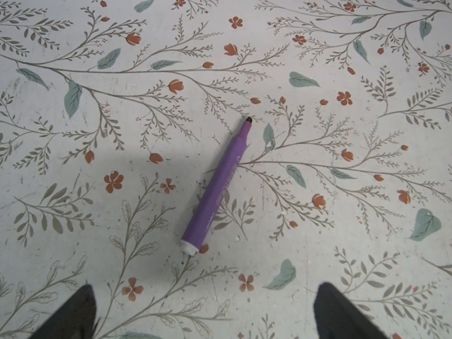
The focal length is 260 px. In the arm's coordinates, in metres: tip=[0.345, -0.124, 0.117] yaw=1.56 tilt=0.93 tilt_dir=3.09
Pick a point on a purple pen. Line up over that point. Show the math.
Purple pen: pixel (217, 188)
Where the gripper would land: (196, 294)
Offset right in the image ≈ 0.016 m
Offset up in the image ≈ 0.071 m
Image right, in the arm's axes = (cos(yaw), sin(yaw)) = (cos(1.56), sin(1.56)) = (0.011, 1.000)
Image up, in the arm's axes = (-sin(yaw), cos(yaw)) = (-1.000, 0.011)
Move = offset right · image right + offset up · image up = 0.016 · (0.011, 1.000) + 0.071 · (-1.000, 0.011) = (-0.071, 0.017) m
New position = tip + move = (0.345, -0.124) + (-0.071, 0.017) = (0.274, -0.107) m
Length of the move = √((-0.071)² + 0.017²) = 0.073 m
Lined up before moving (within 0.02 m)? 0.073 ≥ 0.02, so no
